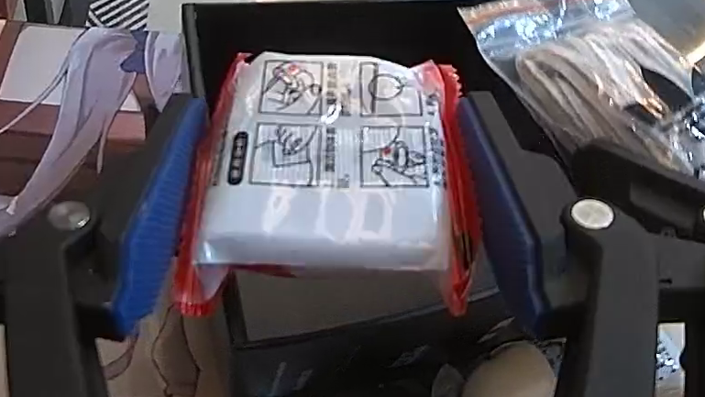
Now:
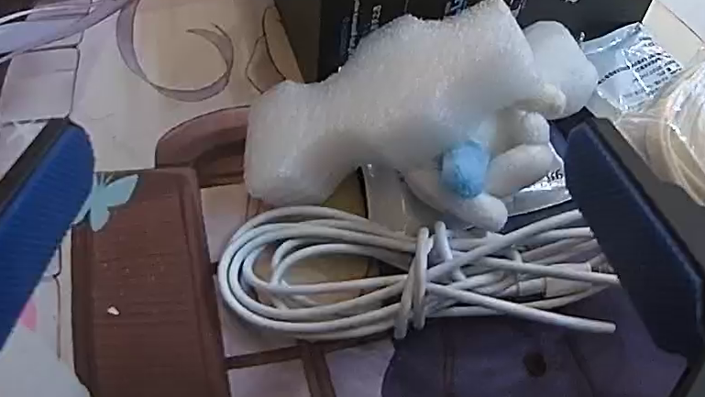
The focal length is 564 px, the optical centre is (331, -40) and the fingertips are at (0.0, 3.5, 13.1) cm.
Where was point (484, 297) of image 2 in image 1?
out of view
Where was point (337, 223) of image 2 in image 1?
out of view
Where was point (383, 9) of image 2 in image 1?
[315, 372]
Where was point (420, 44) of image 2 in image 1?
out of view
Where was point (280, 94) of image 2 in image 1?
out of view
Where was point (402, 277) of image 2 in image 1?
out of view
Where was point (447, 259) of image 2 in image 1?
out of view
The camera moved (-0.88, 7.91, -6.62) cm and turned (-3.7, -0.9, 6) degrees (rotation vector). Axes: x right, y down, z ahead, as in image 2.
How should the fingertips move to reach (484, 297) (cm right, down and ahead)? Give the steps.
Same point in image 1: out of view, so can't triangulate
Estimated depth ~ 13.2 cm
Right of the camera ~ 4.2 cm
Down from the camera ~ 9.3 cm
From the fingertips = (right, down, depth) - fingertips = (4.2, 9.3, 13.2) - (0.0, 3.5, 13.1) = (4.2, 5.8, 0.1) cm
Is that point where the fingertips would close? no
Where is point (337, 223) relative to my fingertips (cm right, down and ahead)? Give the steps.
Same point in image 1: out of view, so can't triangulate
Estimated depth ~ 15.6 cm
Right of the camera ~ 0.2 cm
Down from the camera ~ 7.9 cm
From the fingertips = (right, down, depth) - fingertips = (0.2, 7.9, 15.6) - (0.0, 3.5, 13.1) = (0.2, 4.4, 2.5) cm
Is that point where the fingertips would close? no
